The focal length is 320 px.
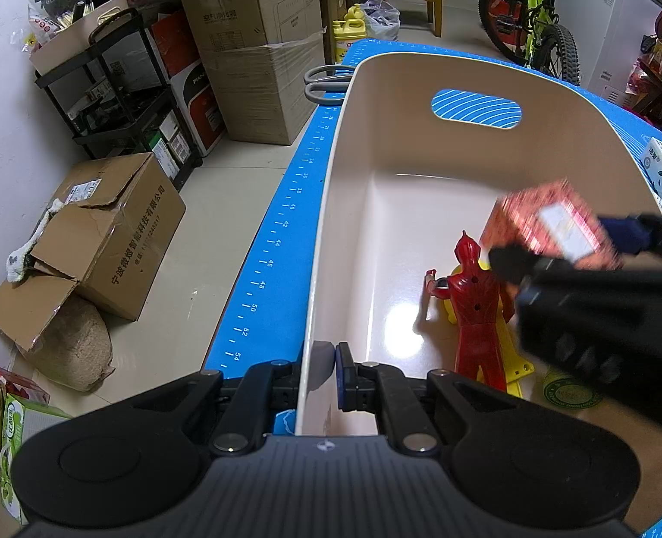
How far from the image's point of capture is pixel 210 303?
2.439 ft

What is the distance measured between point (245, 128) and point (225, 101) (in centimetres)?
11.9

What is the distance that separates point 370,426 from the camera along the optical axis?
6.84 inches

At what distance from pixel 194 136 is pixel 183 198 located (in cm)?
21.4

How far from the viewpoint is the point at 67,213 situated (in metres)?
0.609

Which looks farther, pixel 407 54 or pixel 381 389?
pixel 407 54

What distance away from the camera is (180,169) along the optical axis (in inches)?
36.32

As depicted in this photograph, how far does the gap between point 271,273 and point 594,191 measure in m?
0.267

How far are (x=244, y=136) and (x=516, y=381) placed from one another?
1080 millimetres

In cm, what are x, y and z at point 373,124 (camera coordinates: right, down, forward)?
(3.4, -11.5, 23.7)

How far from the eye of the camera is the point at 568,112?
0.187 metres

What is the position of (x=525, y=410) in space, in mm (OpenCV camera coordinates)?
(49, 35, 64)

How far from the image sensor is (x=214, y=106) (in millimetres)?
942

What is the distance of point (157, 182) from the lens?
744 millimetres

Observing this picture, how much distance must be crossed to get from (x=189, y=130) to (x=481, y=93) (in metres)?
0.949

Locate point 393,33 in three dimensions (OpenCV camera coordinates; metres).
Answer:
(0.326, -1.214, 1.317)

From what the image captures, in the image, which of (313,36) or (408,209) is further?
(313,36)

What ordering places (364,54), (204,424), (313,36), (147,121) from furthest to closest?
(313,36) → (147,121) → (364,54) → (204,424)

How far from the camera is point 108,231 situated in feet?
1.960

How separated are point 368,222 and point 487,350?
137mm

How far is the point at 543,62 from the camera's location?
0.719 m

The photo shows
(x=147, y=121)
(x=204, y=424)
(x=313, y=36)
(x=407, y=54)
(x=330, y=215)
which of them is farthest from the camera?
(x=313, y=36)

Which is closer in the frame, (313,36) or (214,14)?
(214,14)
